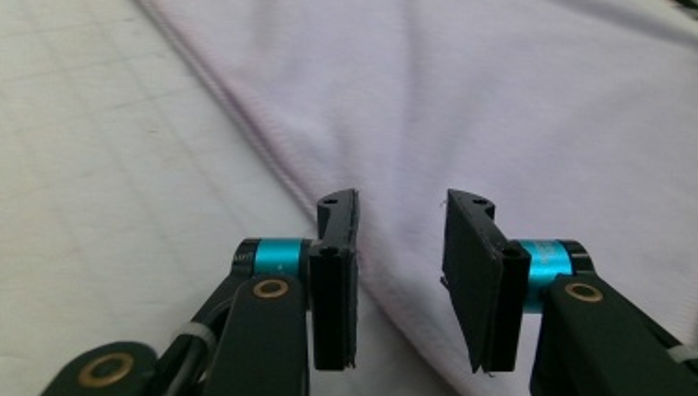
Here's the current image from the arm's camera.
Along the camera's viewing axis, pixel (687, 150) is 22 cm out.
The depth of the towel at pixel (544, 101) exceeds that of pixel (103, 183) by 9 cm.
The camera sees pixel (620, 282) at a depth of 15 cm.
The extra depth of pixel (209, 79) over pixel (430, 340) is 6 cm.
